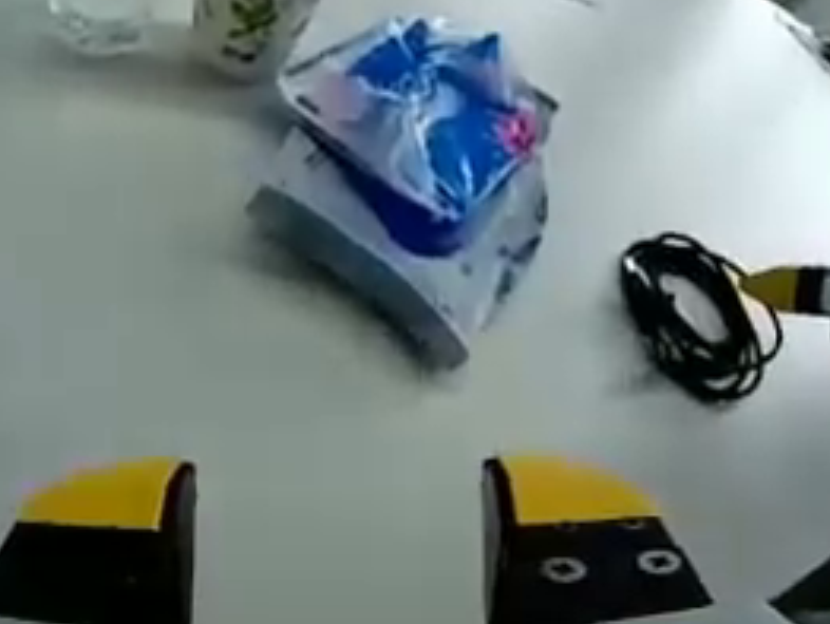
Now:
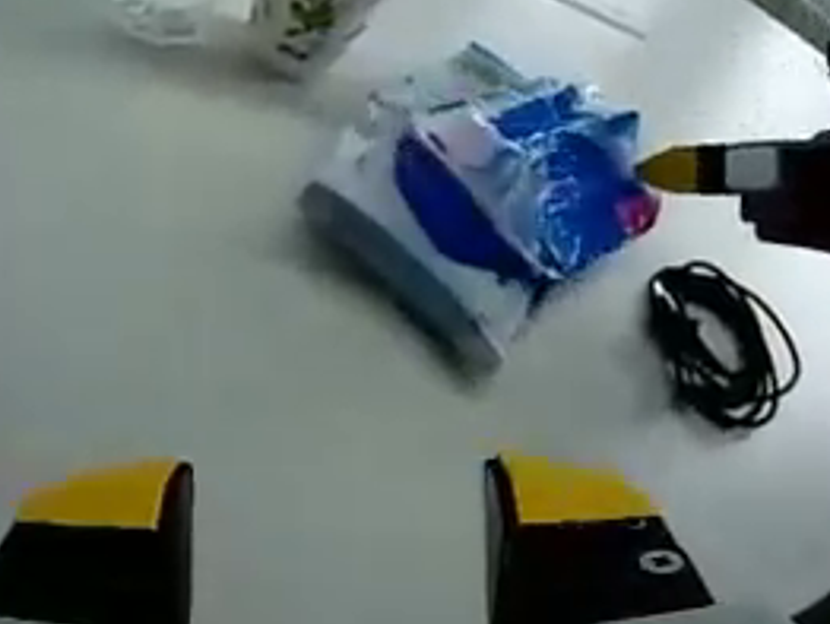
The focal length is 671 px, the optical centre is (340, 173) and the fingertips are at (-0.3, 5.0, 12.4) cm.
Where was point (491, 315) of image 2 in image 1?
[456, 305]
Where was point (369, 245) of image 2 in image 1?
[325, 245]
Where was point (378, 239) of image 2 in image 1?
[334, 238]
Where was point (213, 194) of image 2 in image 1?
[164, 205]
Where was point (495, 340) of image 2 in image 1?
[461, 330]
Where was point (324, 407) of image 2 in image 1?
[292, 413]
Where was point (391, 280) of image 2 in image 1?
[351, 278]
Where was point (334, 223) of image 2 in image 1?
[288, 225]
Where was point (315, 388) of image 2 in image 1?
[280, 394]
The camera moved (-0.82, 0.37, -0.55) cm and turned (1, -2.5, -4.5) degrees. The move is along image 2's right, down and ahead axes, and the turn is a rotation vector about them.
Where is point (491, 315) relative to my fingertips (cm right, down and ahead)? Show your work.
In image 1: (456, 305)
Lens distortion: too large to triangulate
Estimated depth ≈ 26.3 cm
Right of the camera ≈ 6.1 cm
Down from the camera ≈ 5.7 cm
Offset = (right, down, depth) − fingertips = (6.1, 5.7, 26.3) − (-0.3, 5.0, 12.4) = (6.4, 0.7, 13.9) cm
Would closing now pinch that exact spot? no
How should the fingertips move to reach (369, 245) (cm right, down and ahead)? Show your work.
In image 1: (325, 245)
Lens distortion: small
Without the rotation = (325, 245) rotated by (-1, 2.5, 4.5) degrees = (348, 257)
Parallax in x = 348 − 369 = -21 px
Pixels from centre = 348 − 340 = 8 px
Depth = (focal length × move right − pixels from centre × move ahead) / parallax = (671 × (-0.82) − 8 × (-0.55)) / (-21) = (-550.22 − (-4.4)) / (-21) = -545.82 / (-21) = 26.0 cm
Right of the camera = (x − centre x) × depth / focal length = (369 − 340) × 26.0 / 671 = 1.1 cm
Down from the camera = (y − centre y) × depth / focal length = (245 − 173) × 26.0 / 671 = 2.8 cm
Offset = (right, down, depth) − fingertips = (1.1, 2.8, 26.0) − (-0.3, 5.0, 12.4) = (1.4, -2.2, 13.6) cm
Would closing now pinch that exact spot? no
